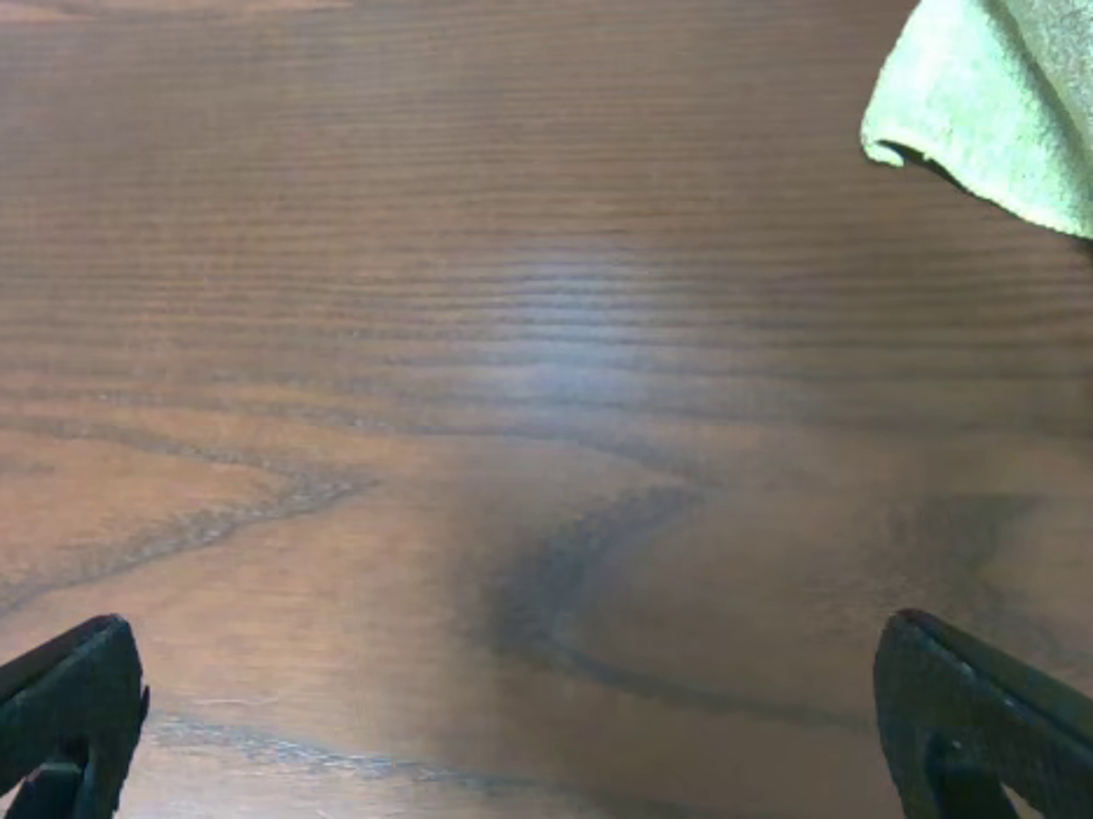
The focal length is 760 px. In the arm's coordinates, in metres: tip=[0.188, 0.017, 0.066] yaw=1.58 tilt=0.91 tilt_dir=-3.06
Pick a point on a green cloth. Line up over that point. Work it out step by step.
Green cloth: at (1068, 80)
Spot straight below the gripper: (529, 720)
Offset right in the image ≈ 0.136 m
Offset up in the image ≈ 0.142 m
Image right, in the arm's axes = (cos(yaw), sin(yaw)) = (cos(1.58), sin(1.58)) = (-0.009, 1.000)
Image up, in the arm's axes = (-sin(yaw), cos(yaw)) = (-1.000, -0.009)
Move = offset right × image right + offset up × image up = 0.136 × (-0.009, 1.000) + 0.142 × (-1.000, -0.009) = (-0.143, 0.135) m
Target = tip + move = (0.188, 0.017) + (-0.143, 0.135) = (0.045, 0.152) m
Length of the move = √((-0.143)² + 0.135²) = 0.197 m
Lined up already (within 0.02 m)? 0.197 ≥ 0.02, so no
